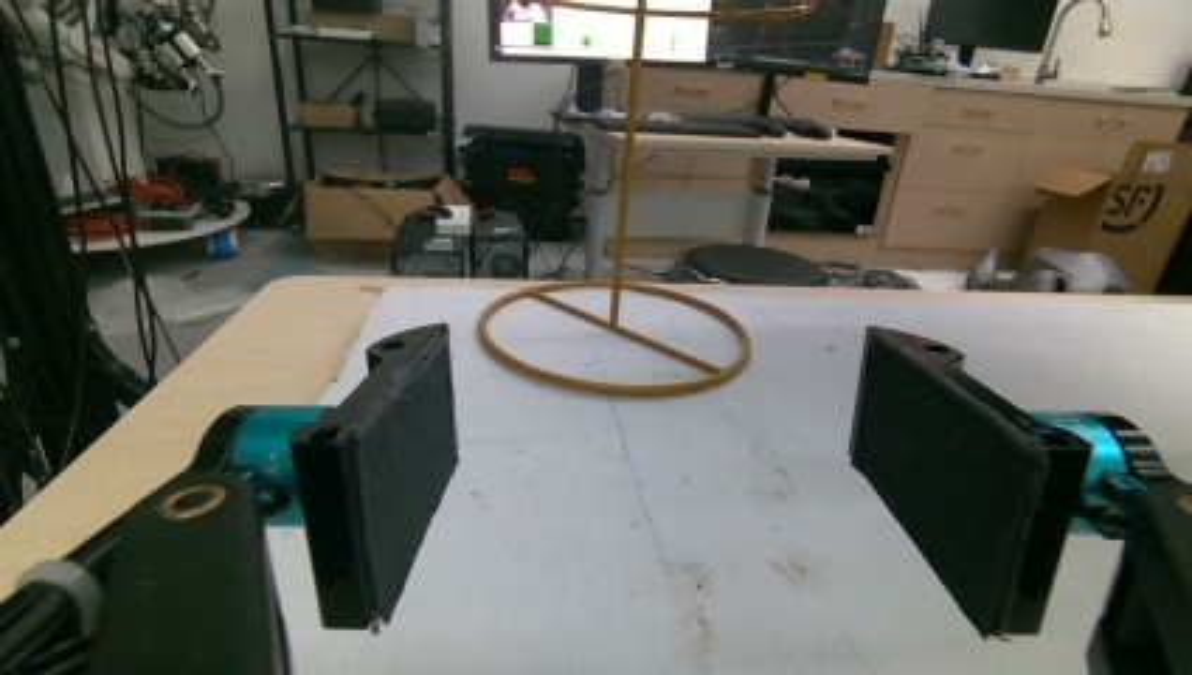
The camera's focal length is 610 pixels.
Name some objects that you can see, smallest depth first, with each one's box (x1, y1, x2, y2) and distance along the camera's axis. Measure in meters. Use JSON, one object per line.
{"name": "white desk", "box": [0, 278, 1192, 675], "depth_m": 0.219}
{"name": "black round stool", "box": [669, 245, 829, 287], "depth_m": 1.302}
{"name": "black keyboard", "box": [593, 115, 762, 138], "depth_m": 1.535}
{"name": "white desk", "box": [582, 127, 891, 278], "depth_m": 1.537}
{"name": "computer monitor", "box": [486, 0, 711, 112], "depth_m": 1.566}
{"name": "black keyboard", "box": [678, 110, 832, 141], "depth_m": 1.762}
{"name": "computer monitor", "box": [708, 0, 886, 84], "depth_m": 1.823}
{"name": "cardboard box", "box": [304, 172, 472, 259], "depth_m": 2.447}
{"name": "cardboard box", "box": [1026, 141, 1192, 292], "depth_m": 2.503}
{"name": "wooden drawer cabinet", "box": [770, 79, 931, 132], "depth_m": 2.561}
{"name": "wooden drawer cabinet", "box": [928, 90, 1037, 132], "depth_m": 2.655}
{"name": "black storage case", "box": [461, 124, 585, 242], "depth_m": 2.676}
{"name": "wooden drawer cabinet", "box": [900, 127, 1029, 191], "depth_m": 2.739}
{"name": "cardboard box", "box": [301, 101, 363, 129], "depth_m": 2.744}
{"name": "black metal shelf", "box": [264, 0, 455, 186], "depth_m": 2.804}
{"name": "wooden drawer cabinet", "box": [883, 188, 1037, 253], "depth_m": 2.869}

